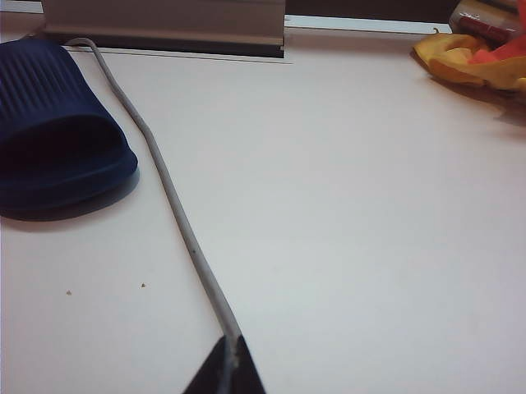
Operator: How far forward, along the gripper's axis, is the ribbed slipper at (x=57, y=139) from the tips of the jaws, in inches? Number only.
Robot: 8.1
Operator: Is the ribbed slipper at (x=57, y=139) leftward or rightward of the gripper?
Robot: left
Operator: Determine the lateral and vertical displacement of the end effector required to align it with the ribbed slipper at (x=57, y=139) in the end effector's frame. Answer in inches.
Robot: 6.2 to the left, 1.3 down
